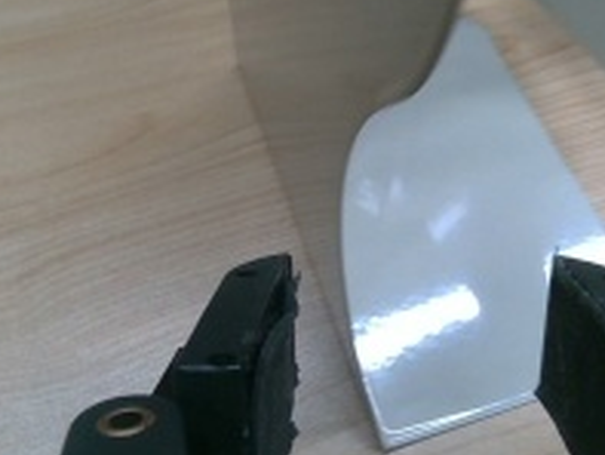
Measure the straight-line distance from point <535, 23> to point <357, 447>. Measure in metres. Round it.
0.17 m
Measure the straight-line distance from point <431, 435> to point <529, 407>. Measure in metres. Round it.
0.03 m
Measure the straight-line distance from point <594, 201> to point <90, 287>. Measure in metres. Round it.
0.15 m
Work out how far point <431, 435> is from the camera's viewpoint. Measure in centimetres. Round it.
Estimated at 16 cm.
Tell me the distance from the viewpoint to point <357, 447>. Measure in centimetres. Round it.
It's 16 cm away.
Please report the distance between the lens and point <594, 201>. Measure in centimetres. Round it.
That's 20 cm.
